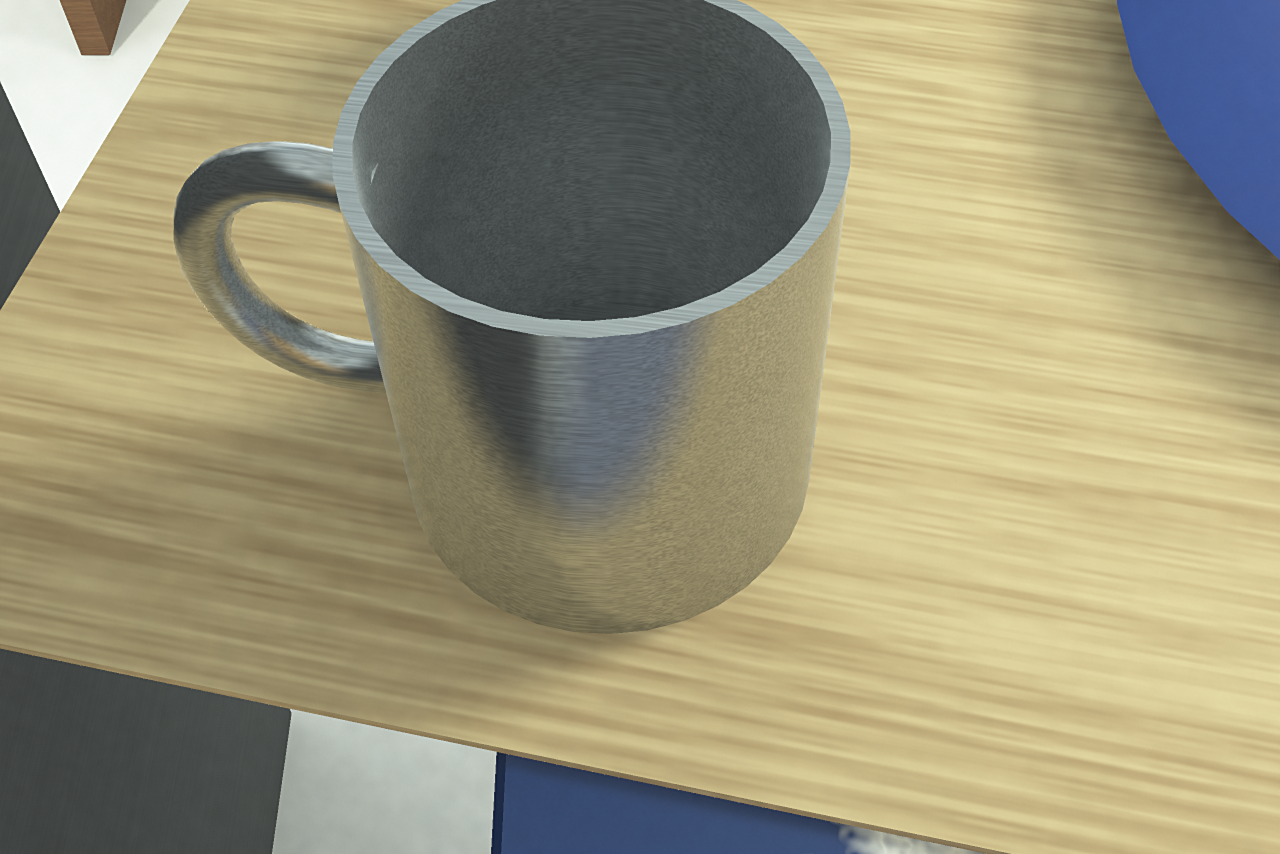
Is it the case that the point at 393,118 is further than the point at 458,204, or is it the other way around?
the point at 458,204

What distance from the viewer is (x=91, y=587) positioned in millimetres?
290

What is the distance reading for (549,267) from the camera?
311 millimetres

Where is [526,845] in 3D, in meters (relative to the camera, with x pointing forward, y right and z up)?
(0.261, -0.019, -0.071)

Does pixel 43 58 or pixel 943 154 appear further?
pixel 43 58

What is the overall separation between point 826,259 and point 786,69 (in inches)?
1.47

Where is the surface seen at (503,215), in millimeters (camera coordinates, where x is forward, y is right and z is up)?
(294, -26, 40)

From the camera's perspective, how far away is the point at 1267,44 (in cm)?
35.8

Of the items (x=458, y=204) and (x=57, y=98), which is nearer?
(x=458, y=204)

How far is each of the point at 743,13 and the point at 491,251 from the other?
0.243 ft

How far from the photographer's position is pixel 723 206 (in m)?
0.289

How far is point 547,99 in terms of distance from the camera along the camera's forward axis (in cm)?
27.6

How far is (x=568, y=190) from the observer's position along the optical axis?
11.63 inches

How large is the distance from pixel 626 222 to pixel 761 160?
4.1 centimetres

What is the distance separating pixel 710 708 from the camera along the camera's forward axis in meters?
0.273

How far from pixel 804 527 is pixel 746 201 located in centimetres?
6.3

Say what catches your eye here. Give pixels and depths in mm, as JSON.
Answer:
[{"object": "mug", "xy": [577, 223], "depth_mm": 303}]

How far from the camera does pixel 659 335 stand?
214 mm
